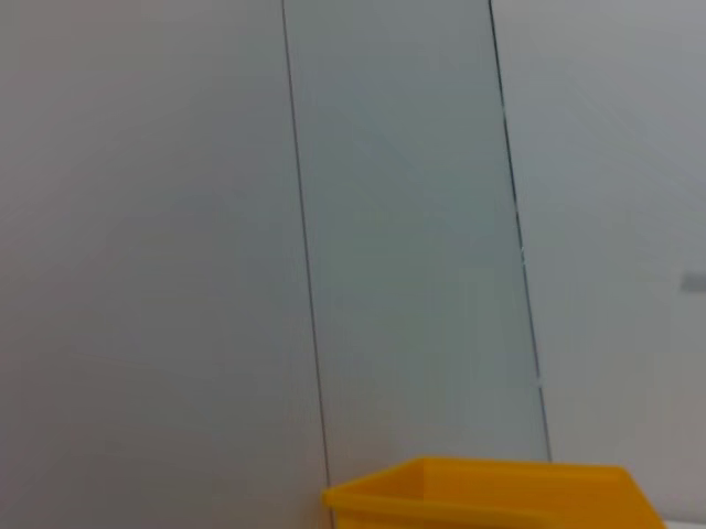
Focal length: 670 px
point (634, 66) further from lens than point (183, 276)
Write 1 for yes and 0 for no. 1
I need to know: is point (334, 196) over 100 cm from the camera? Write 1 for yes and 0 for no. 0
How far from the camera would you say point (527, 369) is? ~83.2 cm
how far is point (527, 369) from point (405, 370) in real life ~25.0 cm
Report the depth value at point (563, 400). ~83.0 cm
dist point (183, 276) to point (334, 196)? ~18.4 cm
